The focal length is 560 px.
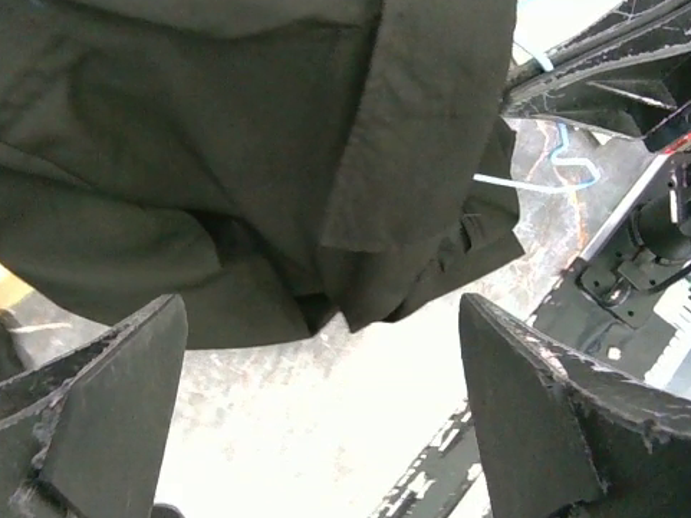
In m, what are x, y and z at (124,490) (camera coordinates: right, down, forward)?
(-0.040, 0.042, 0.102)

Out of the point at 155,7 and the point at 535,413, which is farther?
the point at 155,7

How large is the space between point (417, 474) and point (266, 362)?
0.510 feet

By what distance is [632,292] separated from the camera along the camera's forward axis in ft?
1.722

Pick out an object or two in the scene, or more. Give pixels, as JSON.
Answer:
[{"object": "shirt", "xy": [150, 131]}]

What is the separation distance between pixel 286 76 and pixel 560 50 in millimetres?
116

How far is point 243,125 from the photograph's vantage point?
23.3cm

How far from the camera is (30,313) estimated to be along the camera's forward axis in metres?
0.469

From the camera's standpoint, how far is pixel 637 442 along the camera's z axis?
6.5 centimetres

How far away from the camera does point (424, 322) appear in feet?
1.662

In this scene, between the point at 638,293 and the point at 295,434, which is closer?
the point at 295,434

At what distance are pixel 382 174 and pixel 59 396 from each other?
155 mm

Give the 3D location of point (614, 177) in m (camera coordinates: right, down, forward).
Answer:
(0.272, -0.083, 0.570)

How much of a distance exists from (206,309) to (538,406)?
34.8 centimetres

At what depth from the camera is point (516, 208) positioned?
20.53 inches

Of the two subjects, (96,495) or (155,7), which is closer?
(96,495)

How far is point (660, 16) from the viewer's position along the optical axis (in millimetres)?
220

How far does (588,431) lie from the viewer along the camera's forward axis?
3.03 inches
